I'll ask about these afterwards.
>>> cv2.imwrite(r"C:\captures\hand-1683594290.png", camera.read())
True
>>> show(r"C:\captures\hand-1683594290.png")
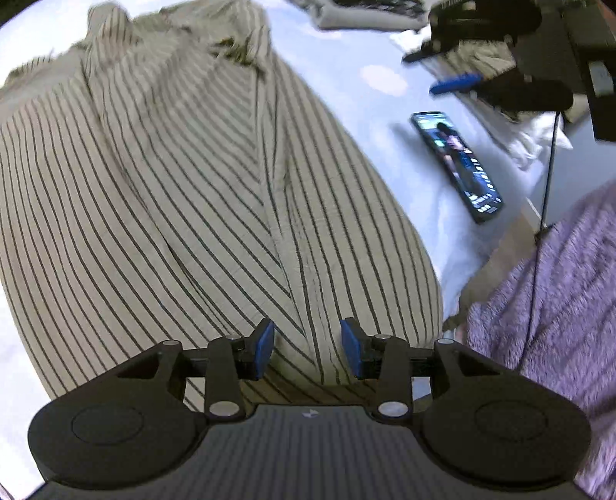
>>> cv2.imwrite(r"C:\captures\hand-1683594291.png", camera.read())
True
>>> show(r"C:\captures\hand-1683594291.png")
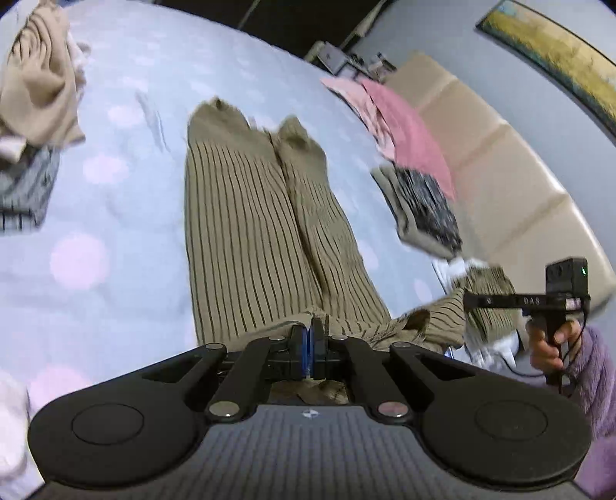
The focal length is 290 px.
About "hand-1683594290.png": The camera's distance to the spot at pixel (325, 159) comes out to 0.24 m.
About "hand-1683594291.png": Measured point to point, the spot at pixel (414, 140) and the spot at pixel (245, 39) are 0.92 m apart.
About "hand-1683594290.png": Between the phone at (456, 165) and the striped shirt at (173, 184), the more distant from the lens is the phone.
